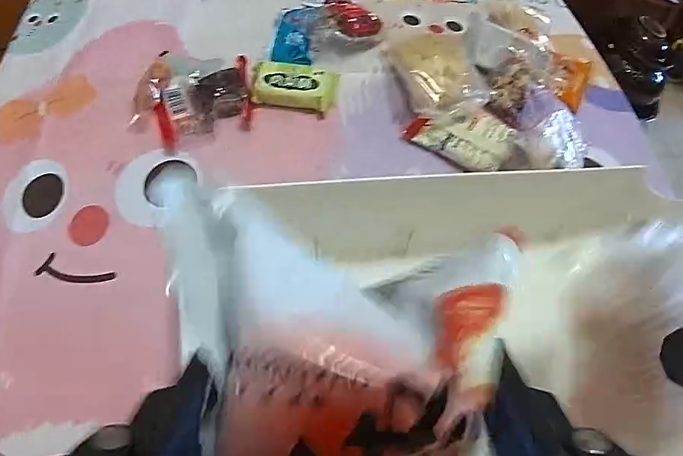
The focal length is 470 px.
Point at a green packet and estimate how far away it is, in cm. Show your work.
Position in the image: (281, 84)
Endpoints: (253, 79), (338, 94)
Apparent size = √((338 − 253)² + (94 − 79)²) = 86 px
True size ≈ 6.9 cm
Depth = focal length × true size / apparent size = 470 × 6.9 / 86 = 37.7 cm
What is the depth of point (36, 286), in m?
0.28
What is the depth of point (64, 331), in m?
0.27
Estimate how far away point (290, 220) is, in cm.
25.9
